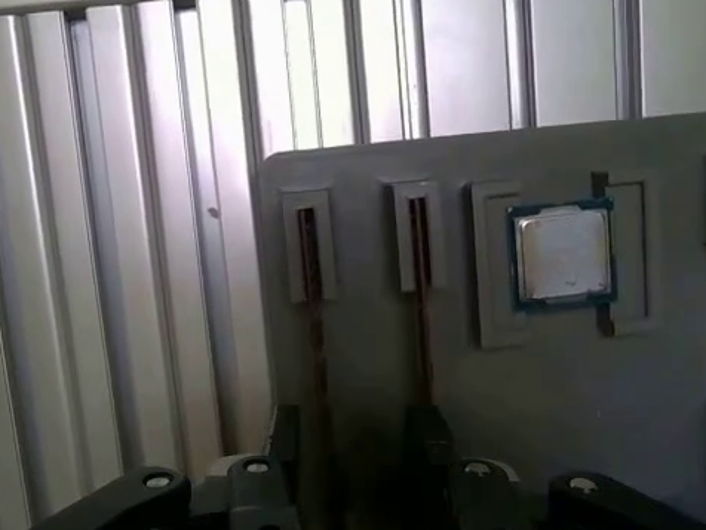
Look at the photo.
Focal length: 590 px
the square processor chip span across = 35 millimetres.
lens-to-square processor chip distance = 200 millimetres.
